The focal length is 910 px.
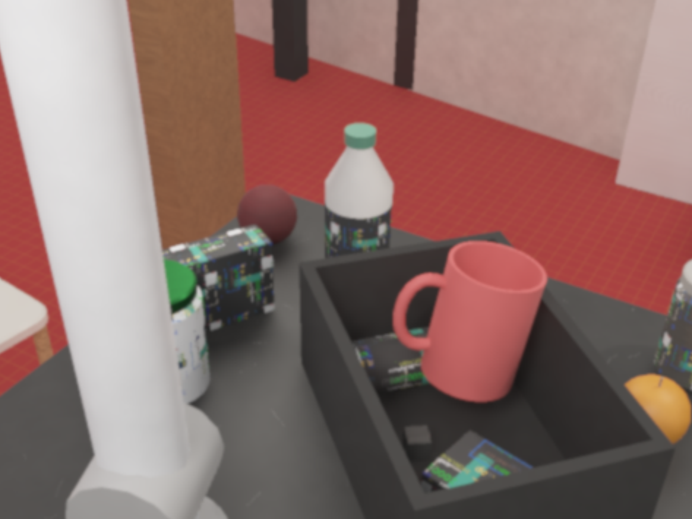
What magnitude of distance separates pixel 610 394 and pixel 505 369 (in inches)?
3.82

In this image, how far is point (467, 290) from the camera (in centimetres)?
73.0

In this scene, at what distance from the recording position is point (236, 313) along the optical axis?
3.088 feet

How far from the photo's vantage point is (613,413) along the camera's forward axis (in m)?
0.70

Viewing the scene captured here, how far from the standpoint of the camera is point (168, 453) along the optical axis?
593 mm

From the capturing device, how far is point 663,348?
0.87 meters

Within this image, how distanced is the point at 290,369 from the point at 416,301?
0.457 feet

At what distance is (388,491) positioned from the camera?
649 mm

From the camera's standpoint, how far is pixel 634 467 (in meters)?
0.64

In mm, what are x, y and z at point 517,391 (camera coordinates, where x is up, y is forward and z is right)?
(-126, 861, 164)

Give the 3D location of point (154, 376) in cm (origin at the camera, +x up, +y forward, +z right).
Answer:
(-7.2, 55.4, -11.6)

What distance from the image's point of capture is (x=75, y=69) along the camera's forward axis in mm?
437

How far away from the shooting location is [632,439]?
67.5 cm

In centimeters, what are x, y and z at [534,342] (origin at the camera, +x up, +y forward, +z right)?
(-7.5, 81.4, 17.0)
